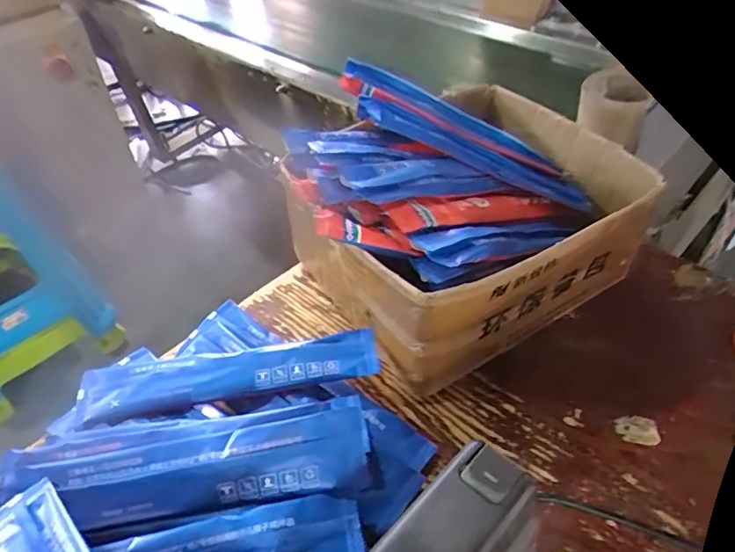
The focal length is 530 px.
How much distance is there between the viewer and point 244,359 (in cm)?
51.1

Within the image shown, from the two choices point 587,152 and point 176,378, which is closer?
point 176,378

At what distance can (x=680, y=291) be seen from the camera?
621mm

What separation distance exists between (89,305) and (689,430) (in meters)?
1.306

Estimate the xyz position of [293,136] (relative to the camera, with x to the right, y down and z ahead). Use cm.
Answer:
(-8.3, -15.6, 59.7)

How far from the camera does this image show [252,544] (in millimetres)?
381

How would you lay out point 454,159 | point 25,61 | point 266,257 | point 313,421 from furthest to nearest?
point 266,257 → point 25,61 → point 454,159 → point 313,421

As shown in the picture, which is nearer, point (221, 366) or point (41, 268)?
point (221, 366)

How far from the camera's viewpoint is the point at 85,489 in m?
0.426

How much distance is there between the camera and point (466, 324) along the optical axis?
0.472m

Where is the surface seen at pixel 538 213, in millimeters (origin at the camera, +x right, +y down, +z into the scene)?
(189, -69, 590)

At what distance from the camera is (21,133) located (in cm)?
151.2

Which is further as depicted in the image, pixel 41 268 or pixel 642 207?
pixel 41 268

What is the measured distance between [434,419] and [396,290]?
0.145m

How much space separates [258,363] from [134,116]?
5.913 feet

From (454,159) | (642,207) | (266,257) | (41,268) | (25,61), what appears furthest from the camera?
(266,257)

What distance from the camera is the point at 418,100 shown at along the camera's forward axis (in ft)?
2.019

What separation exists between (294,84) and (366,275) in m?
0.717

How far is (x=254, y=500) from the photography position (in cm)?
40.4

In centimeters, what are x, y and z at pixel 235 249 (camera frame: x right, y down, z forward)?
(-50.7, -10.3, 204.7)

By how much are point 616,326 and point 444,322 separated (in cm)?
26.7

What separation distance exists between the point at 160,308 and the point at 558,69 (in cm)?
162.5

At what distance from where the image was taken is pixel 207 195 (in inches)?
82.22
